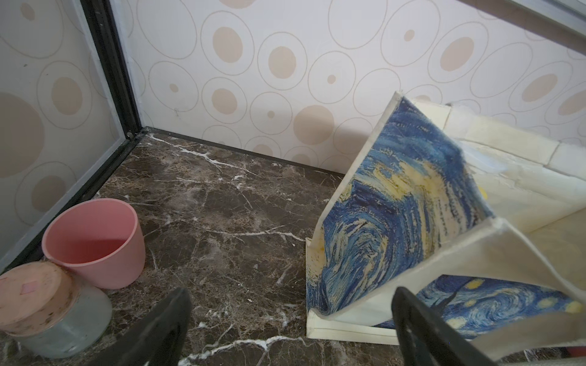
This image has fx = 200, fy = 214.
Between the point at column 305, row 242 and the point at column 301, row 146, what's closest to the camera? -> The point at column 305, row 242
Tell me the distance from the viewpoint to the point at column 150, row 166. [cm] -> 42cm
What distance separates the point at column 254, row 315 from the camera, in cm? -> 30cm
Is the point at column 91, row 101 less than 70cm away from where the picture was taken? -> Yes
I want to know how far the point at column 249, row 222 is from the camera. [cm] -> 40cm
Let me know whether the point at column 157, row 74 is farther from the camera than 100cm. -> No
